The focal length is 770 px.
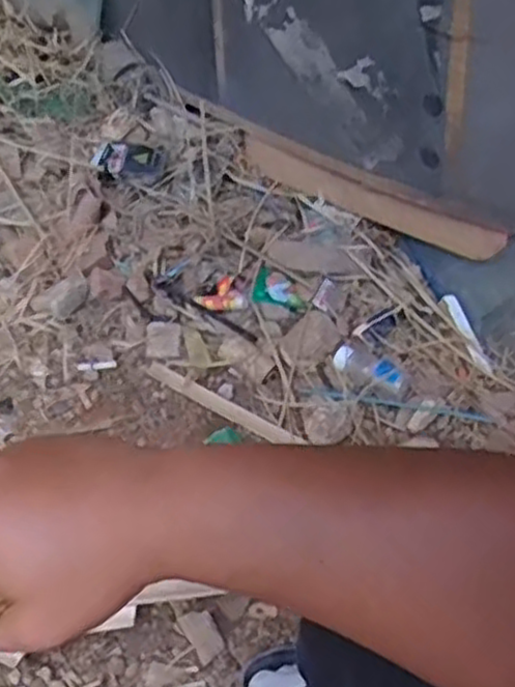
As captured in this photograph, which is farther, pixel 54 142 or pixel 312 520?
pixel 54 142

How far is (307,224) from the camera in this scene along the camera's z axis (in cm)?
108.1

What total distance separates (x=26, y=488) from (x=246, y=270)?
0.75m

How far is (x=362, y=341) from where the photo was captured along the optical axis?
0.99m

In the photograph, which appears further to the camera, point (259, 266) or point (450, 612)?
point (259, 266)

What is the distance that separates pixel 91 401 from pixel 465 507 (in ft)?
2.49

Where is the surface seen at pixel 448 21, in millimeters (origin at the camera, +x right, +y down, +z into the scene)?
(194, -327, 794)

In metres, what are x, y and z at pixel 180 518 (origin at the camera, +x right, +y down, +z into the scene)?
(-0.032, 0.073, 0.321)

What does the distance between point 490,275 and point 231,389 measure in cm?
35.0

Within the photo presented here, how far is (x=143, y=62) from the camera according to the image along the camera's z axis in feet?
4.23

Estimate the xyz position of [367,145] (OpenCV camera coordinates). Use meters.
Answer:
(0.138, -0.248, 0.975)

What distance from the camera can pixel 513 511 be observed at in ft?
0.96

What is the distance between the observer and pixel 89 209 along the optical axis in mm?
1122

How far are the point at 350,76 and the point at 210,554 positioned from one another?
742 millimetres

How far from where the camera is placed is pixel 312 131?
3.466 feet

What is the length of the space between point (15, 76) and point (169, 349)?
591 mm

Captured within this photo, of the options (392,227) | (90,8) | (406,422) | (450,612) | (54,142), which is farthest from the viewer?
(90,8)

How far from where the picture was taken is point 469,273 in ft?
3.16

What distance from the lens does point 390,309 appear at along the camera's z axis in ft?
3.30

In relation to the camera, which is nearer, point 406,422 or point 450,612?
point 450,612

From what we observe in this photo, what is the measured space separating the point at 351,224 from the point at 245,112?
0.26 m

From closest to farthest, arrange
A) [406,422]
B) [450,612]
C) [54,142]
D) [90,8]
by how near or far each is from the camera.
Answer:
[450,612] < [406,422] < [54,142] < [90,8]

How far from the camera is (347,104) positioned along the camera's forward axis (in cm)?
96.0
